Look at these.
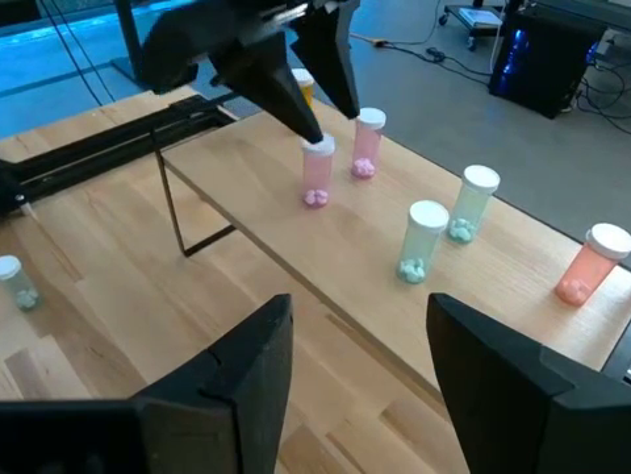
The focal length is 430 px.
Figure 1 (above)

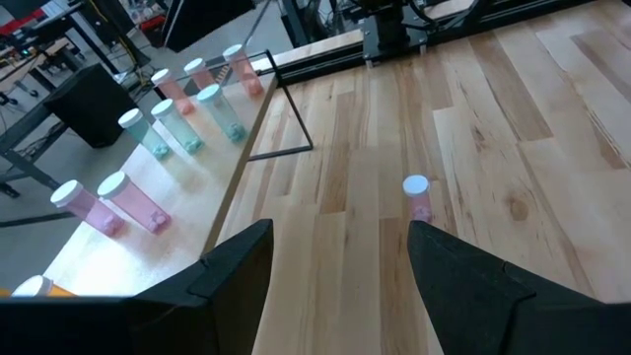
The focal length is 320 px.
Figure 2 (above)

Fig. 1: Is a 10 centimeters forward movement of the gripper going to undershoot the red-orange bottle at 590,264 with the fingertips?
yes
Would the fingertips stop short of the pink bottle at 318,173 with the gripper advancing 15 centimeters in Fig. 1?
yes
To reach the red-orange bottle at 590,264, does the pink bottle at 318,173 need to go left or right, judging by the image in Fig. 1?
right
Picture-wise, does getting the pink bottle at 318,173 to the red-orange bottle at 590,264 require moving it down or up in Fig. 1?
down
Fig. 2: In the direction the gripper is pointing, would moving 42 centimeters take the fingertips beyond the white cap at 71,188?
yes
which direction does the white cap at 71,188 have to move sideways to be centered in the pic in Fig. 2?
right
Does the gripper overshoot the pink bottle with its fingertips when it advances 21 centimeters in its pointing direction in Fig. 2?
yes
